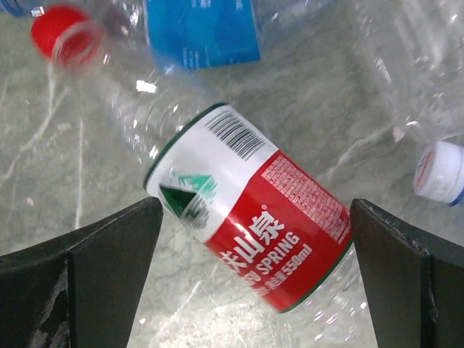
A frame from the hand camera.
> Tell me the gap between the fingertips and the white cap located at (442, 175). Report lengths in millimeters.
I estimate 95mm.
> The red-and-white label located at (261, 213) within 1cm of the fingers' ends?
No
